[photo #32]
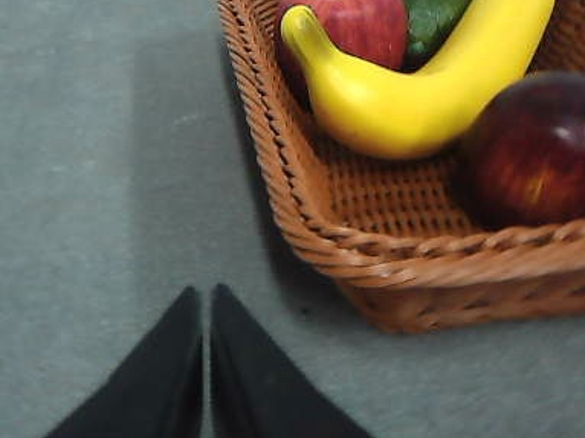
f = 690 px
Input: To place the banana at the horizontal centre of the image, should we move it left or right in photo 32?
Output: left
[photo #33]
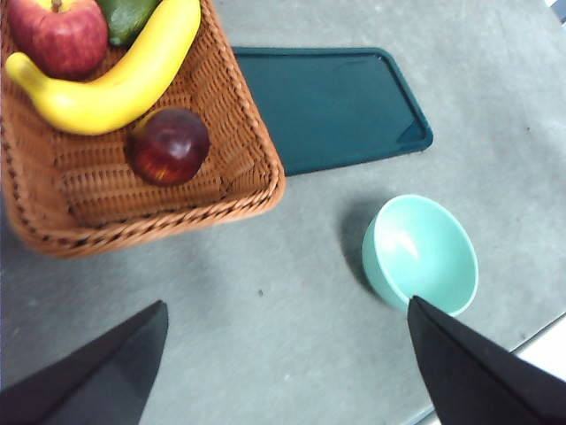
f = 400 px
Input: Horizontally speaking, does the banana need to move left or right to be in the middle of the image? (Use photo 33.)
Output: right
